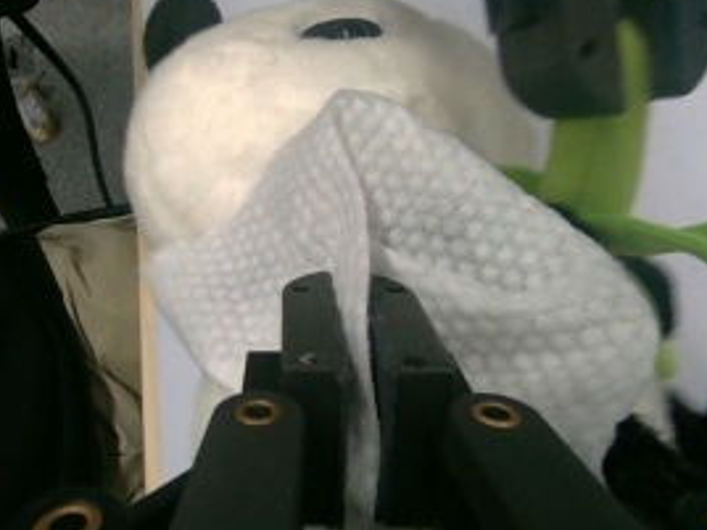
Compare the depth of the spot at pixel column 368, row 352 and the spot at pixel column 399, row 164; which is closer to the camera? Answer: the spot at pixel column 368, row 352
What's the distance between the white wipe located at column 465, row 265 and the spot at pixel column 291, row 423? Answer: 2.5 inches
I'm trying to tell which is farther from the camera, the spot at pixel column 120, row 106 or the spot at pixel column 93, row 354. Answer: the spot at pixel column 120, row 106
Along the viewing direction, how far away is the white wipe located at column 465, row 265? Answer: 4.7 inches
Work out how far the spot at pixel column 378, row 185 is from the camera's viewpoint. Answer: 4.8 inches
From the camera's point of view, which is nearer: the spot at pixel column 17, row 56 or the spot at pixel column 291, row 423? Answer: the spot at pixel column 291, row 423
